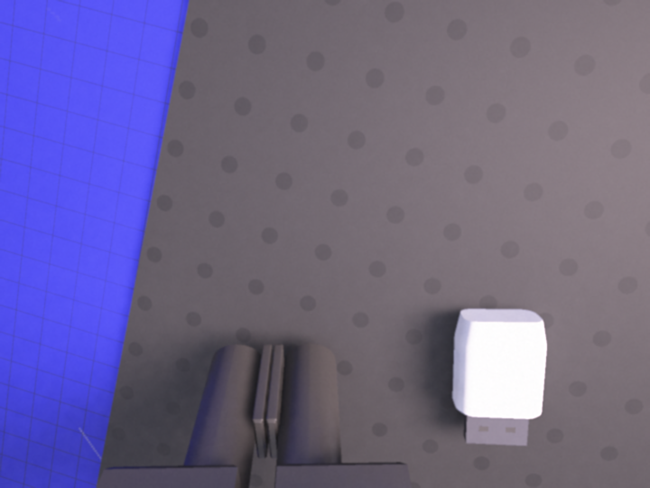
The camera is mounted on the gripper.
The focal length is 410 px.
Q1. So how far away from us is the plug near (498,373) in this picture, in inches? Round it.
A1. About 4 inches.

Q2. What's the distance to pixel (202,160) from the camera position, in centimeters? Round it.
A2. About 10 centimeters.

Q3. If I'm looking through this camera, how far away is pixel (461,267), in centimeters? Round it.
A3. About 10 centimeters.

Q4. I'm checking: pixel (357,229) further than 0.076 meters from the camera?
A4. Yes.

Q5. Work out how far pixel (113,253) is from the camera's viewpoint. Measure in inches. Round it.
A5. About 4 inches.

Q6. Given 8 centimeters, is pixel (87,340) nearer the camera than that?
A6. No.

